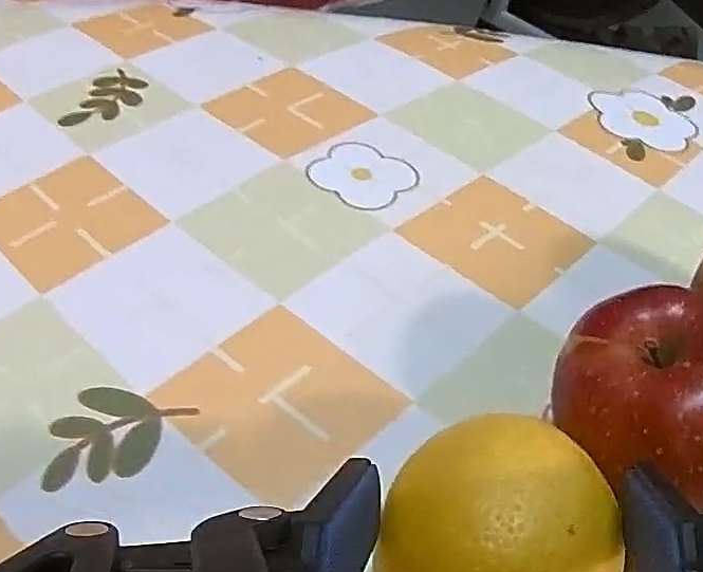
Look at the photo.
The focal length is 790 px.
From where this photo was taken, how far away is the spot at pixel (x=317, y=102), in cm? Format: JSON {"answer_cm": 34}
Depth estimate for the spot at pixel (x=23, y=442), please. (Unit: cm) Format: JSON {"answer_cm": 21}
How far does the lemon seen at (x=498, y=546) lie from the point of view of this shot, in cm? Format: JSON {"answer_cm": 14}
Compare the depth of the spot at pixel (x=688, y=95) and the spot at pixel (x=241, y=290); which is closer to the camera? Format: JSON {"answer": "spot at pixel (x=241, y=290)"}
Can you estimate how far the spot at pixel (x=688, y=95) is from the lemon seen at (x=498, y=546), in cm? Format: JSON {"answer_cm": 33}
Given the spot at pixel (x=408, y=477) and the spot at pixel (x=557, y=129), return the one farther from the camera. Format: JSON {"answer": "spot at pixel (x=557, y=129)"}
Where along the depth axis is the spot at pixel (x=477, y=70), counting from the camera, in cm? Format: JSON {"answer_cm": 38}
